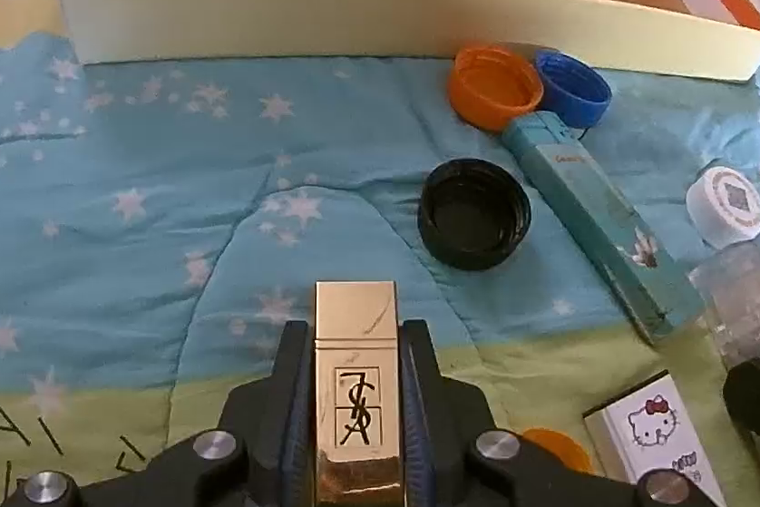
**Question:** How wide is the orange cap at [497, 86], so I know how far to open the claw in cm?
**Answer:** The orange cap at [497, 86]: about 2.9 cm.

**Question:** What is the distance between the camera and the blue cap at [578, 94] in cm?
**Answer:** Around 18.8 cm.

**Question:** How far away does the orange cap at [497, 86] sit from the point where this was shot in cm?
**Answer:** Looks like 17.8 cm.

